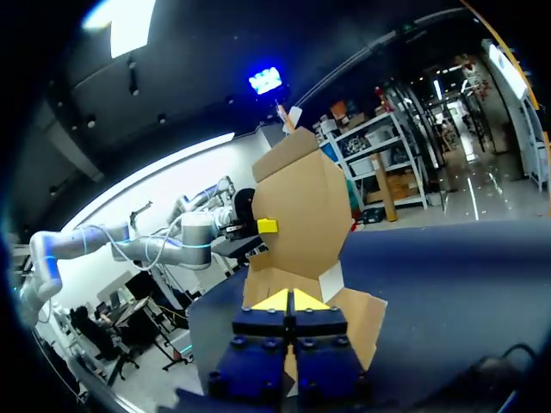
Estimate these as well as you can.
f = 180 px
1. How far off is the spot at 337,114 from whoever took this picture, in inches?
96.3
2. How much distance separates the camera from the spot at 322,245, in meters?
0.243
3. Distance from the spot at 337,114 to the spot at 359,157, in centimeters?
77.3
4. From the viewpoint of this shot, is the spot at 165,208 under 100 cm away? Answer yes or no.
No.
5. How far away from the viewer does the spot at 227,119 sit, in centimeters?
332.3
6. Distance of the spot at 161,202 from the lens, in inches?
104.1
